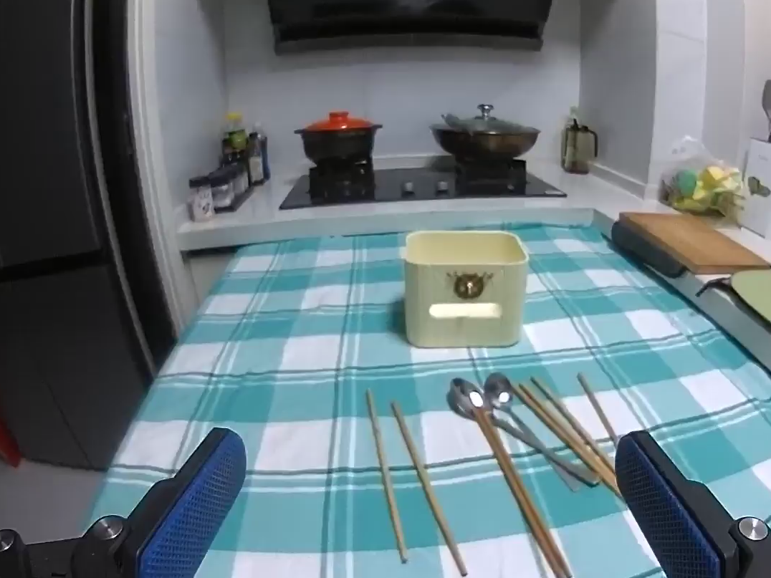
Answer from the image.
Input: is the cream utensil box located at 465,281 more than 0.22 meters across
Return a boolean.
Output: False
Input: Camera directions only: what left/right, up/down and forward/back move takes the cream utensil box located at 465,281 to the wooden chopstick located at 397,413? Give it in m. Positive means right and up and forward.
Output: -0.081, -0.151, -0.072
